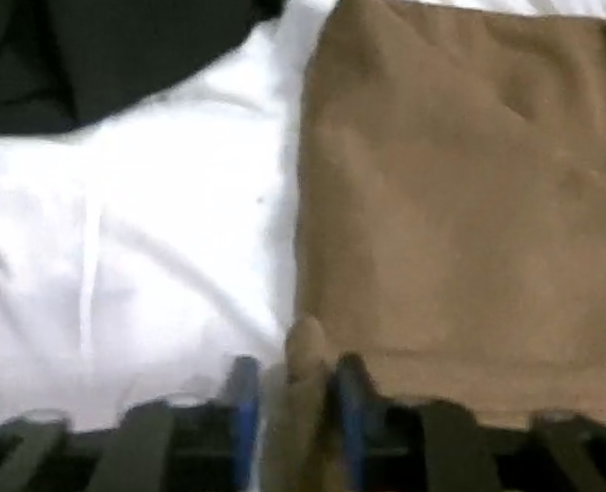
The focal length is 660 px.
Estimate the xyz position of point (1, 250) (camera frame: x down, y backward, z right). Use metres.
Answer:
(0.002, -0.166, -0.083)

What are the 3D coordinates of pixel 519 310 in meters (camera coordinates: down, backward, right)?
(0.020, -0.190, 0.065)

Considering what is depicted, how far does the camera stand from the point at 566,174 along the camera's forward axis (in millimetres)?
220

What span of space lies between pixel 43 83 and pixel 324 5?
126mm

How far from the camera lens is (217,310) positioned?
0.583 ft

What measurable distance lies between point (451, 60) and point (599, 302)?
0.107m

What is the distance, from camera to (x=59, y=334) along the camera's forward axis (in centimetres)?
16.1

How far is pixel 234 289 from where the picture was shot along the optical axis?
18.2cm

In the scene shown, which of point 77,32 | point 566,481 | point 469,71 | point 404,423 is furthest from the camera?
point 469,71

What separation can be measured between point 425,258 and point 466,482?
116mm

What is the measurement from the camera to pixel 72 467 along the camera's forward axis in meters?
0.089

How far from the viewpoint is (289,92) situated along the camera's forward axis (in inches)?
8.91

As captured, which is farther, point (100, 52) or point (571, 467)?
point (100, 52)

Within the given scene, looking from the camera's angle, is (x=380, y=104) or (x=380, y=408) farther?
(x=380, y=104)

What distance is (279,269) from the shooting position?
189 millimetres

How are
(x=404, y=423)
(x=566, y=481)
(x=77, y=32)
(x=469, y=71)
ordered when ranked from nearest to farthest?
(x=566, y=481)
(x=404, y=423)
(x=77, y=32)
(x=469, y=71)

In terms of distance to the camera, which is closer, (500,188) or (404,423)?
(404,423)

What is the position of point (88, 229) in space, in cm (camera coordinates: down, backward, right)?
(-0.4, -17.7, -6.0)

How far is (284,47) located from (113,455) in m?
0.185

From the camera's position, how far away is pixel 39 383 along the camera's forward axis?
0.504ft

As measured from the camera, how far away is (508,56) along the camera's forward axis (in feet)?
0.844

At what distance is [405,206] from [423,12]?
100 mm
